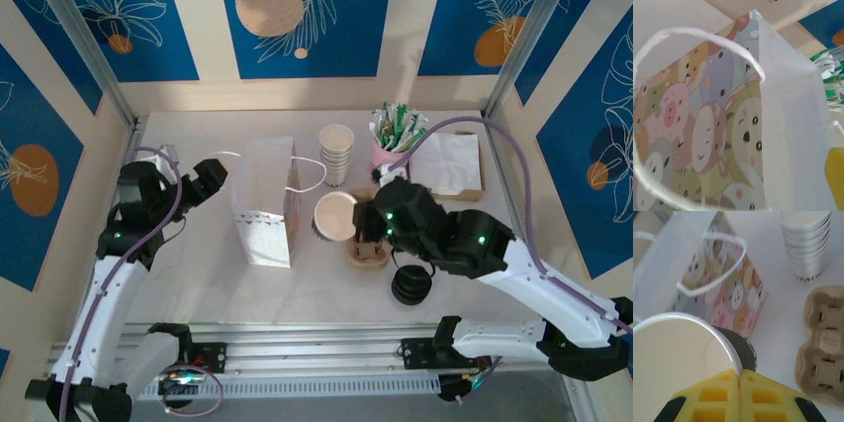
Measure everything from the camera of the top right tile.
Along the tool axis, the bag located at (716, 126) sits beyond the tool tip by 6.7 cm.
